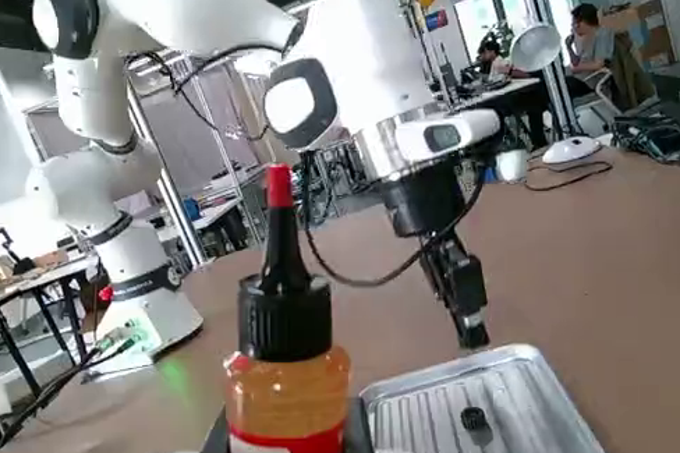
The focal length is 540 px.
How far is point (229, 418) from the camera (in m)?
0.123
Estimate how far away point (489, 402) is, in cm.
51.6
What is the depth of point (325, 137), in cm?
47.0
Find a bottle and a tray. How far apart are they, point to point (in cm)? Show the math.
Bottle: pixel (287, 374), depth ≈ 11.5 cm
Tray: pixel (538, 441), depth ≈ 44.2 cm
Offset across the image ≈ 23.1 cm
Depth offset = 44.2 - 11.5 = 32.7 cm
Total distance = √(offset across the image² + depth offset²) = √(23.1² + 32.7²) = 40.0 cm
